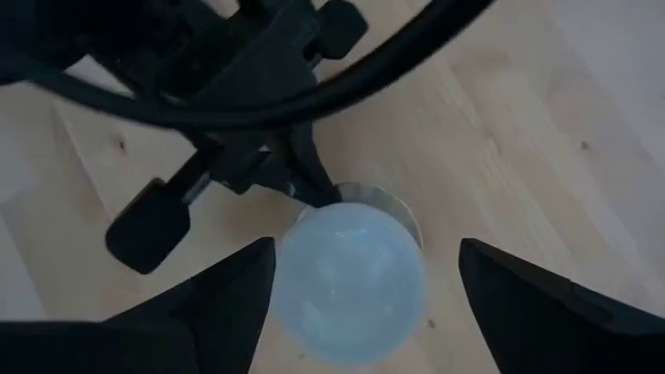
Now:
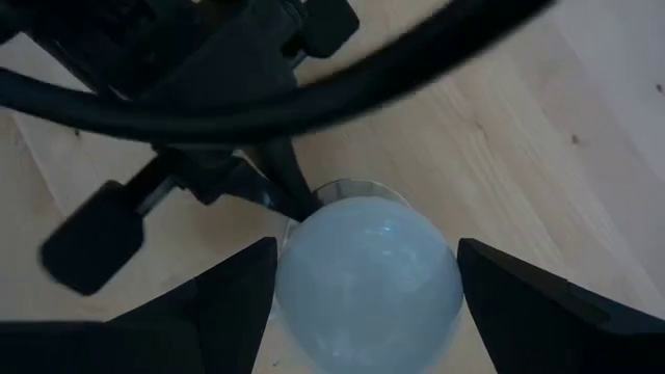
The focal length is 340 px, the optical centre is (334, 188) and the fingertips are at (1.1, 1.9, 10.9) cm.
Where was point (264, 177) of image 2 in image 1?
[289, 169]
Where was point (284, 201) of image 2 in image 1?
[308, 190]
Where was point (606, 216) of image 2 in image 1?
[616, 220]
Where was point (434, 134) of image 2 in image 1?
[447, 143]
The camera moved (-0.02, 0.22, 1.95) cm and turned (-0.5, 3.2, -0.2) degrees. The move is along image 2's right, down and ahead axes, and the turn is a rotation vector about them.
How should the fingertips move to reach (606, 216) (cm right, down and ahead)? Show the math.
In image 1: (616, 220)
Lens distortion: small
Corrected for the turn = (616, 220) rotated by (0.5, -3.2, 0.2) degrees = (585, 217)
Shift in x = 585 − 606 = -21 px
Pixels from centre = 585 − 334 = 251 px
Depth = (focal length × move right − pixels from centre × move ahead) ÷ shift = (340 × (-0.02) − 251 × 1.95) ÷ (-21) = (-6.8 − 489.45) ÷ (-21) = -496.25 ÷ (-21) = 23.6 cm
Right of the camera ≈ 19.1 cm
Down from the camera ≈ 1.9 cm
Offset = (right, down, depth) − fingertips = (19.1, 1.9, 23.6) − (1.1, 1.9, 10.9) = (18.0, 0.0, 12.7) cm
Between the fingers? no
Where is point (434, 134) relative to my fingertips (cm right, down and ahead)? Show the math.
In image 1: (447, 143)
Lens distortion: small
Corrected for the turn = (447, 143) rotated by (0.5, -3.2, 0.2) degrees = (427, 141)
Shift in x = 427 − 434 = -7 px, too small to triangulate
Depth by eye ≈ 24.4 cm
Right of the camera = (x − centre x) × depth ÷ focal length = (434 − 334) × 24.4 ÷ 340 = 7.2 cm
Down from the camera = (y − centre y) × depth ÷ focal length = (134 − 188) × 24.4 ÷ 340 = -3.9 cm
Offset = (right, down, depth) − fingertips = (7.2, -3.9, 24.4) − (1.1, 1.9, 10.9) = (6.1, -5.8, 13.5) cm
Between the fingers? no
